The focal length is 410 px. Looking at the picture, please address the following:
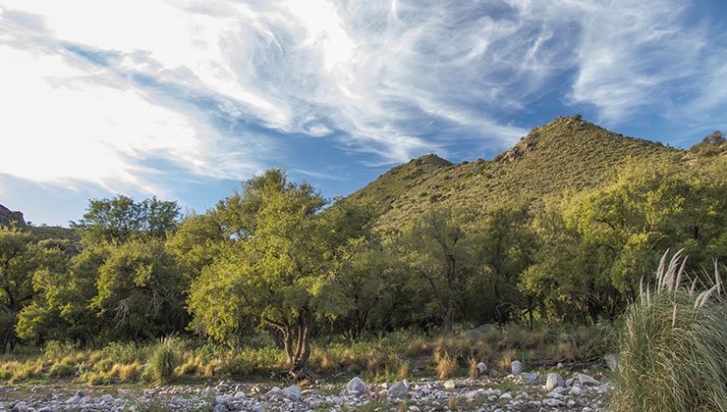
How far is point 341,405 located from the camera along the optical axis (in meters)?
10.7

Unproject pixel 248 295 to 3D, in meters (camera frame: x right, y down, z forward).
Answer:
(-4.53, 3.53, 16.20)

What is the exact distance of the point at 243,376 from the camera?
707 inches

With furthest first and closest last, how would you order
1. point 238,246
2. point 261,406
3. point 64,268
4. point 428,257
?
point 64,268, point 428,257, point 238,246, point 261,406

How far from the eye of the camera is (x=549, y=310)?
28.9 meters

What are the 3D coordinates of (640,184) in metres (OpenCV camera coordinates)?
(14.85, -1.13, 22.16)

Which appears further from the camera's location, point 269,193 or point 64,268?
point 64,268

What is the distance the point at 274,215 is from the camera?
18.9 meters

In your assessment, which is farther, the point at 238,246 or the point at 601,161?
the point at 601,161

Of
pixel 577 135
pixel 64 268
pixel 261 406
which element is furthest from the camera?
pixel 577 135

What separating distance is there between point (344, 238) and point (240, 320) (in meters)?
7.18

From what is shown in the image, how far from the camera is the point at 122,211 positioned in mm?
45750

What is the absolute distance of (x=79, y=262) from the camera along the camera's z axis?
1113 inches

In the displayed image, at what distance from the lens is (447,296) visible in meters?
27.0

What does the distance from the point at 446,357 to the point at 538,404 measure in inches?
323

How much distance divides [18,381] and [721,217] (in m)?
34.5

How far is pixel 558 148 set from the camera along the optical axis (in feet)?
224

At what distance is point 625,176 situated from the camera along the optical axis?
77.8 feet

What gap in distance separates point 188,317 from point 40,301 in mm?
9194

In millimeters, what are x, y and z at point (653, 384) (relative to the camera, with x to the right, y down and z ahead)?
(3887, 2387, 5523)

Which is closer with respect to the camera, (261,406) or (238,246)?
(261,406)

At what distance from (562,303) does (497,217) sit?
755 centimetres

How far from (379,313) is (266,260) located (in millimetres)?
14937
